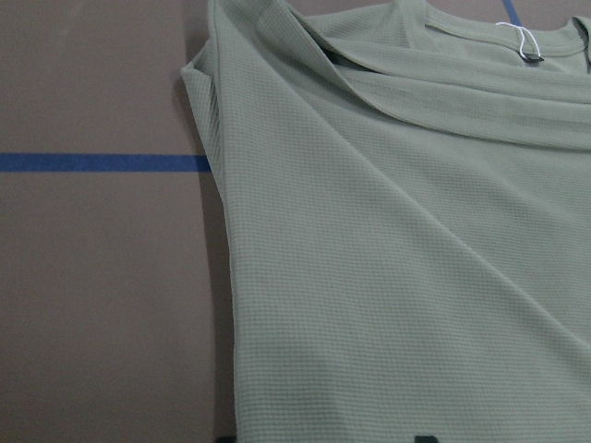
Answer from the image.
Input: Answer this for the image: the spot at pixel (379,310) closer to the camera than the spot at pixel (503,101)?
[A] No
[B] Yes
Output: [B]
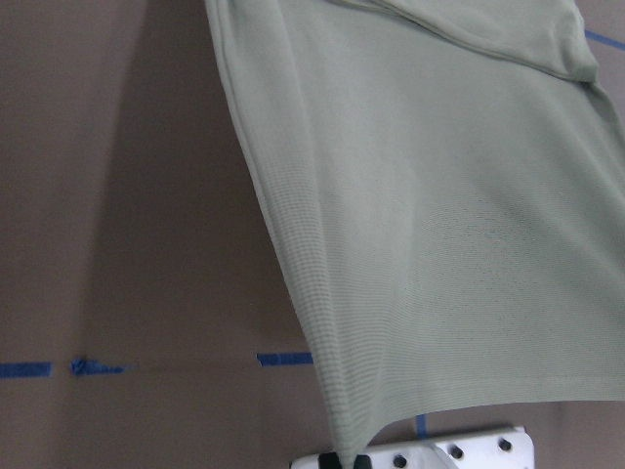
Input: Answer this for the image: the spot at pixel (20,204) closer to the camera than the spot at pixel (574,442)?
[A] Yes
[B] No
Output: [A]
